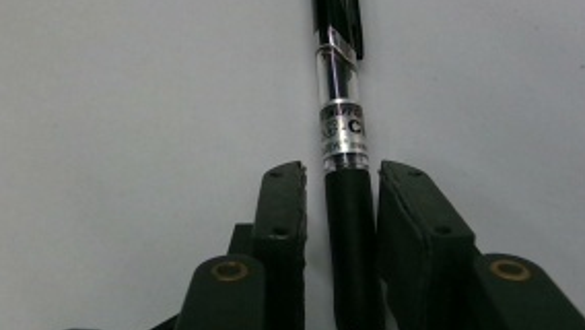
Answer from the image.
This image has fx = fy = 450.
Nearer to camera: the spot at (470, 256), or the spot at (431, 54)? The spot at (470, 256).
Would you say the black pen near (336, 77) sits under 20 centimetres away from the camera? Yes.
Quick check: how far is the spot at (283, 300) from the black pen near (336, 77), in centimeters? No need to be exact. Approx. 6 centimetres.
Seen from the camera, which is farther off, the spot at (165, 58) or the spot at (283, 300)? The spot at (165, 58).
